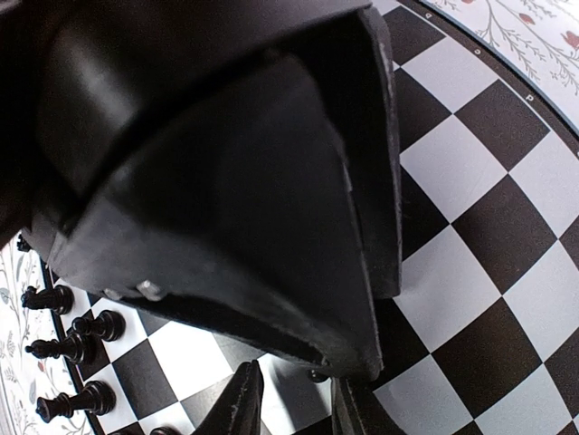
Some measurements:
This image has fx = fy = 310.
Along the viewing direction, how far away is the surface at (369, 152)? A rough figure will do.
Around 7 centimetres.
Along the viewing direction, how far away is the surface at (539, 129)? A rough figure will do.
Around 9 centimetres.
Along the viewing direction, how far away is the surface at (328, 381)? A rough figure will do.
Around 10 centimetres.
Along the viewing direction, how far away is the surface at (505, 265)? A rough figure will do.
Around 9 centimetres.
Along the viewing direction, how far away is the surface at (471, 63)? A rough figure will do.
Around 11 centimetres.
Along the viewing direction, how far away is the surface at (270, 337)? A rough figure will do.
Around 7 centimetres.
